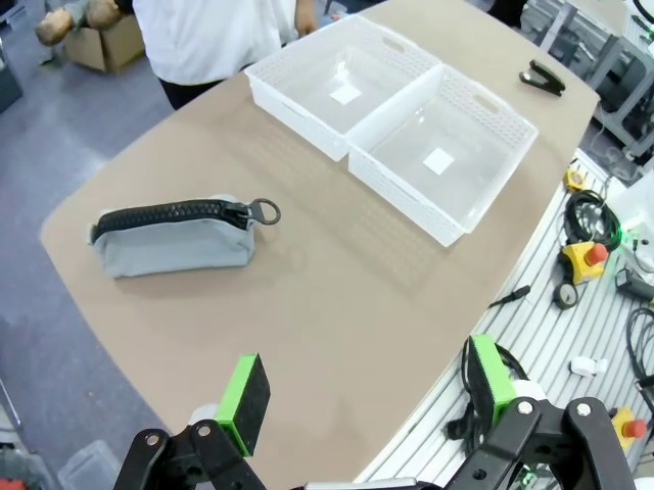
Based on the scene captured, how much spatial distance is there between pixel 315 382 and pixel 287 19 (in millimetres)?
734

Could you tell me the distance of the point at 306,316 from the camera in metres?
0.467

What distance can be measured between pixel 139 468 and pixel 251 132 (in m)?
0.570

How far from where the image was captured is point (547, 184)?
602 millimetres

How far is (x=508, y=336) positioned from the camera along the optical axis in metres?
0.621

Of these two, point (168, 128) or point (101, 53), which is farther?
point (101, 53)

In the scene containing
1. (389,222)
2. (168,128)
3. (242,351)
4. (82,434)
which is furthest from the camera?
(82,434)

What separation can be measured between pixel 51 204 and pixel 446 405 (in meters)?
1.896

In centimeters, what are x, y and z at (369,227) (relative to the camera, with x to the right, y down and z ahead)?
(5.8, -3.5, 52.7)

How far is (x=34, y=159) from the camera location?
1578 mm

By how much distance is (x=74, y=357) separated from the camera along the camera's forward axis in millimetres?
1227

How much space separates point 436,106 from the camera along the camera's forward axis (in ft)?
2.120

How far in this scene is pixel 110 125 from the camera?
5.551ft

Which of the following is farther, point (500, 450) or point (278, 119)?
point (278, 119)

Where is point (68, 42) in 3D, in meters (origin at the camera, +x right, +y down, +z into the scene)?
(-1.694, -1.367, 1.707)

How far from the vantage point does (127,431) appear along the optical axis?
1.142m

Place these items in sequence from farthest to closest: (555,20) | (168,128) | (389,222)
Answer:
1. (555,20)
2. (168,128)
3. (389,222)

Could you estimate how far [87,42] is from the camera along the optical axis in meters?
1.638

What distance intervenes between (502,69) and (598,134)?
1.956m

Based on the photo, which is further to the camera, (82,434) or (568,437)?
(82,434)

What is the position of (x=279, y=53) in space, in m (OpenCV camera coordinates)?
(-0.084, -0.339, 0.569)

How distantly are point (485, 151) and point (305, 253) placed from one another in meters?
0.382

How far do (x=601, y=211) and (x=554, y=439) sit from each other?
0.908 m
